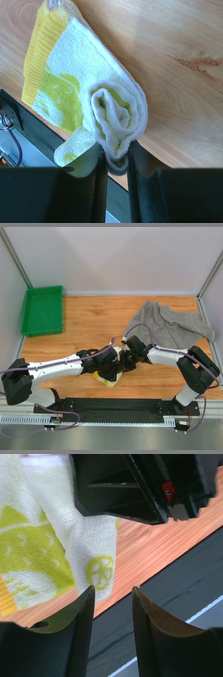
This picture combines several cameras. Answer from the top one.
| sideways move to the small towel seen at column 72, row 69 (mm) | left by 35 |
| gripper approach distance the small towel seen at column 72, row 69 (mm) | 34 |
